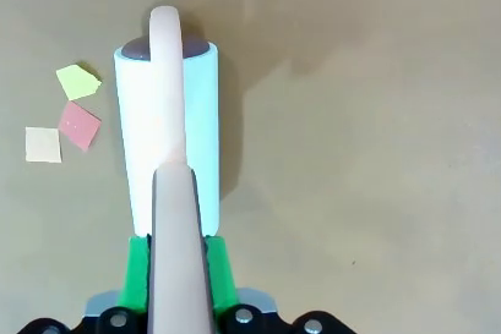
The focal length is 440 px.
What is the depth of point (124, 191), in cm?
28.5
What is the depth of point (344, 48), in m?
0.211
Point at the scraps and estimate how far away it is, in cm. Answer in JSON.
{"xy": [70, 116], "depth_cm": 26.8}
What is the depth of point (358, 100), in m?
0.222
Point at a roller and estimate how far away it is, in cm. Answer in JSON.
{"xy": [168, 137], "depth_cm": 19.1}
